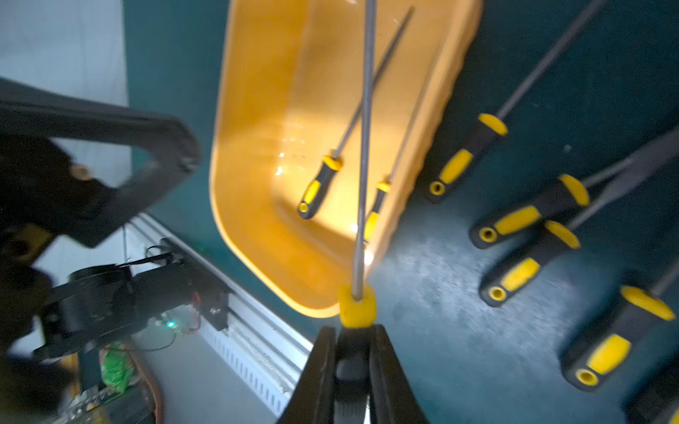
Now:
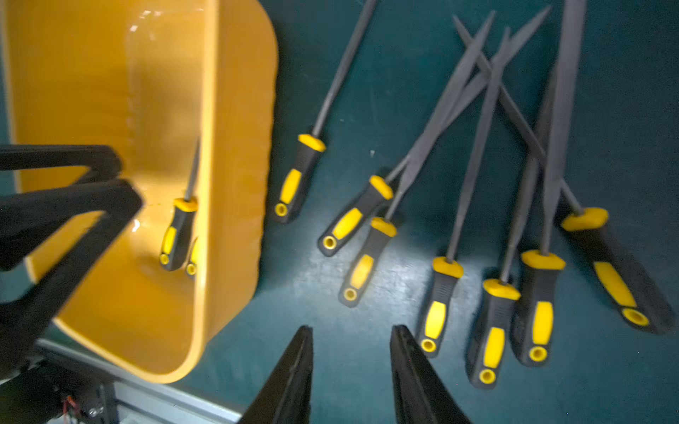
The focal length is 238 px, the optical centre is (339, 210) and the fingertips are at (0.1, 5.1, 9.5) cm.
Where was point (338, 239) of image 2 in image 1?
[501, 233]
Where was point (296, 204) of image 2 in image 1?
[453, 186]
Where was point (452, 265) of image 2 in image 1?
[657, 303]
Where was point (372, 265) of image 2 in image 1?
[535, 271]
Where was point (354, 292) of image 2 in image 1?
[502, 293]
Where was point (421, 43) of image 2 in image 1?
out of view
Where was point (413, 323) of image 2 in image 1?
[560, 346]
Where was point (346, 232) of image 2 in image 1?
[512, 229]
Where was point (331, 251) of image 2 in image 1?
[486, 244]
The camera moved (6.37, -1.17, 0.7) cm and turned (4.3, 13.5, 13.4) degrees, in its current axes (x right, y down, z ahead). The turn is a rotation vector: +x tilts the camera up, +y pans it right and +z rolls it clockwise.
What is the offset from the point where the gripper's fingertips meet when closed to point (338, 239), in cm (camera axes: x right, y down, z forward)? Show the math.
In image 1: (501, 233)
Lens distortion: small
Without the rotation = (501, 233) rotated by (-4.3, -13.5, -13.4) degrees = (433, 219)
Parallax in x = 433 - 338 = 95 px
Pixels from centre = 433 - 339 = 94 px
Depth = (focal length * move right - pixels from centre * move ahead) / parallax = (238 * 6.37 - 94 * 0.7) / 95 = (1516.06 - 65.8) / 95 = 1450.26 / 95 = 15.3 cm
Right of the camera ~ -0.1 cm
Down from the camera ~ 1.7 cm
Offset = (right, down, depth) - fingertips = (-0.1, 1.7, 15.3) - (0.1, 5.1, 9.5) = (-0.2, -3.4, 5.8) cm
Is that point where the fingertips would close? no
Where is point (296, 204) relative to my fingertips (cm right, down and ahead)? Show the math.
In image 1: (453, 186)
Lens distortion: small
Without the rotation = (453, 186) rotated by (-4.3, -13.5, -13.4) degrees = (384, 188)
Parallax in x = 384 - 296 = 88 px
Pixels from centre = 384 - 339 = 45 px
Depth = (focal length * move right - pixels from centre * move ahead) / parallax = (238 * 6.37 - 45 * 0.7) / 88 = (1516.06 - 31.5) / 88 = 1484.56 / 88 = 16.9 cm
Right of the camera = (x - centre x) * depth / focal length = (296 - 339) * 16.9 / 238 = -3.1 cm
Down from the camera = (y - centre y) * depth / focal length = (204 - 210) * 16.9 / 238 = -0.4 cm
Offset = (right, down, depth) - fingertips = (-3.1, -0.4, 16.9) - (0.1, 5.1, 9.5) = (-3.2, -5.5, 7.4) cm
Is that point where the fingertips would close? no
